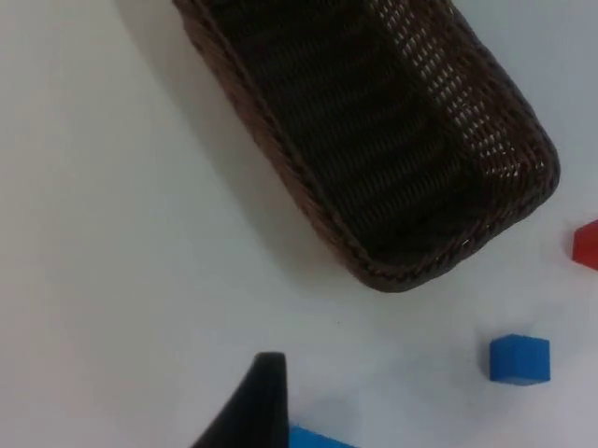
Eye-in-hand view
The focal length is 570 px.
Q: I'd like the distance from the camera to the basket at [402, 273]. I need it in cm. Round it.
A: 34 centimetres
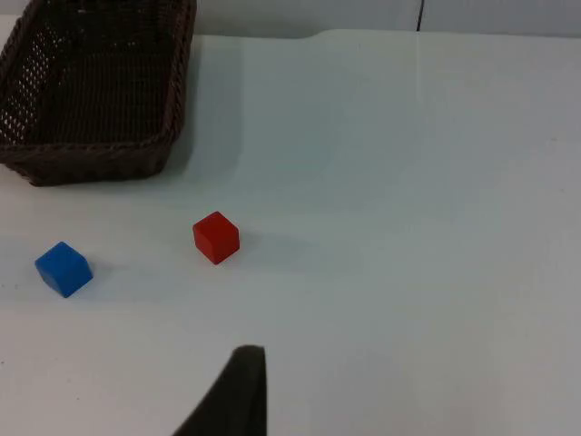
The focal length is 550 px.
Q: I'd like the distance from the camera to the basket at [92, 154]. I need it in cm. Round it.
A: 50 centimetres
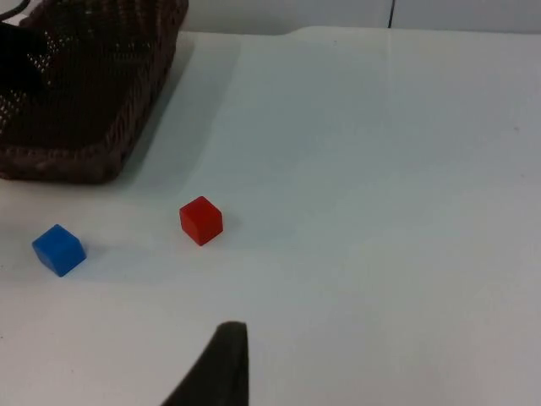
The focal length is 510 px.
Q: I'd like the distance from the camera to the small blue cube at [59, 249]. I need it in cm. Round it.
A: 46 centimetres
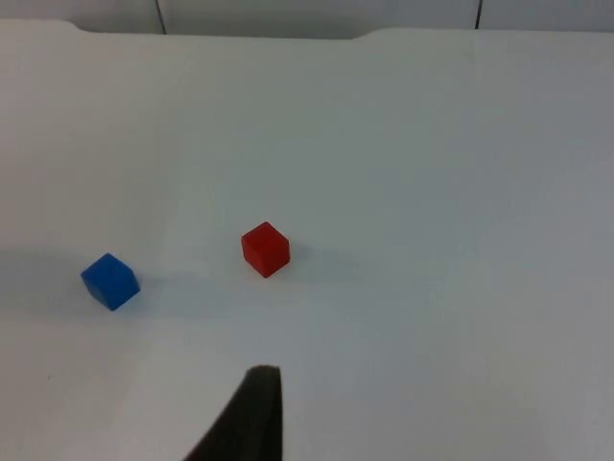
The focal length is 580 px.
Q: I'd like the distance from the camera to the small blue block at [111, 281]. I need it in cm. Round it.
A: 47 centimetres
